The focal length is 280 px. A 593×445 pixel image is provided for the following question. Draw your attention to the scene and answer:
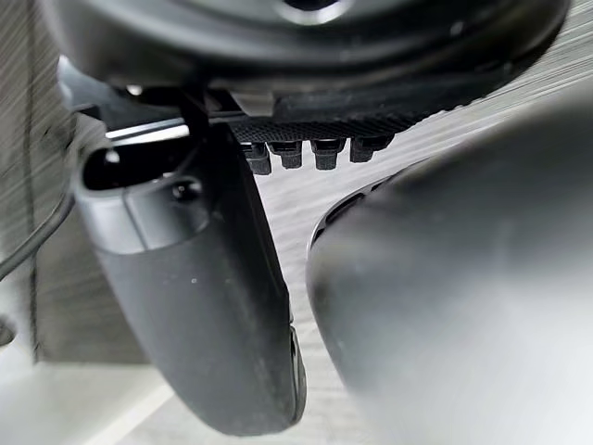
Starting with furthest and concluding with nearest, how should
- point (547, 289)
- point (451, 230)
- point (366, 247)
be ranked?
1. point (366, 247)
2. point (451, 230)
3. point (547, 289)

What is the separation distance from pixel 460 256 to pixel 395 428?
6.4cm

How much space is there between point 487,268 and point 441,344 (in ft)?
0.092

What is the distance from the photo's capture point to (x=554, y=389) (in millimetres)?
67

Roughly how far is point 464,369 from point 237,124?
9.6 cm

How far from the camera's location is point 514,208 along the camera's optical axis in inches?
3.63

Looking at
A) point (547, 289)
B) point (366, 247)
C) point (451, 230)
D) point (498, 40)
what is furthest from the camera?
point (366, 247)

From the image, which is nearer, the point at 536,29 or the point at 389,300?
the point at 536,29

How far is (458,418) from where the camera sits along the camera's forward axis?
8.2 centimetres

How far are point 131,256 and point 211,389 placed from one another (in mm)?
41

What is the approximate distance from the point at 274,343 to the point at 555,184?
10.4 centimetres

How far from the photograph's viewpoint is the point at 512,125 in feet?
0.399

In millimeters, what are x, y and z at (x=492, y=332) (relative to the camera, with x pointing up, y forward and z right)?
(-31, 81, 55)

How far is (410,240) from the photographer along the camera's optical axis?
10.8 cm

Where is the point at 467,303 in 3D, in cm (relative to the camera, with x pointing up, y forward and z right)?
(-2.4, 8.7, 5.2)

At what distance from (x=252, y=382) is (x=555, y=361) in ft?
0.255

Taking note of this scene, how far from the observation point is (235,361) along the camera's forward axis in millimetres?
68

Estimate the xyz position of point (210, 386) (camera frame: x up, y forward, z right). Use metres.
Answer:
(-0.040, 0.070, -0.023)

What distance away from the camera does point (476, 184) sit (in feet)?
0.342

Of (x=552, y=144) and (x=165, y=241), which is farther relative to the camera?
(x=552, y=144)

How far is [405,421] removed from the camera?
0.309 ft

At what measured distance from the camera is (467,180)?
0.107 meters

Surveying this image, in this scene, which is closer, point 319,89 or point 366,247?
point 319,89
